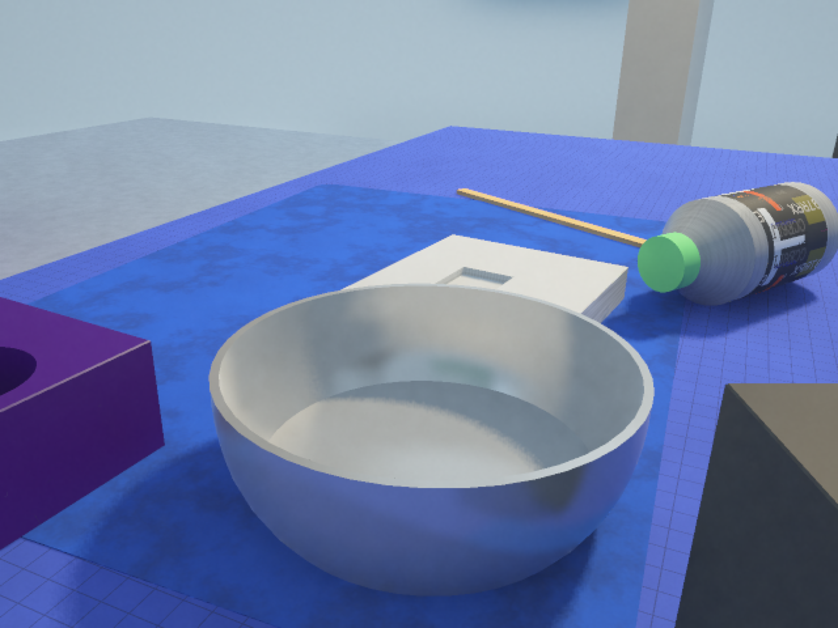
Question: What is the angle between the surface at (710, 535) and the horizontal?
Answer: 90°

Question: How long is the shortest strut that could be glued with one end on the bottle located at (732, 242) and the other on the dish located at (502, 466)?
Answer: 0.122 m

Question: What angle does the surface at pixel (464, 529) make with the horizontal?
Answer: 85°

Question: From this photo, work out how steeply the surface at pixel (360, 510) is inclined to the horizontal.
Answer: 87°

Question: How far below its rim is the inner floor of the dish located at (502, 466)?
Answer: 0.039 m

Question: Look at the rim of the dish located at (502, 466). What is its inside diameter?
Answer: 0.133 m

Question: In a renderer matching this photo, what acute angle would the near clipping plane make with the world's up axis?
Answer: 23°

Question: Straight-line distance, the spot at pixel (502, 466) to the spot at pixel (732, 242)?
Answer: 0.206 m

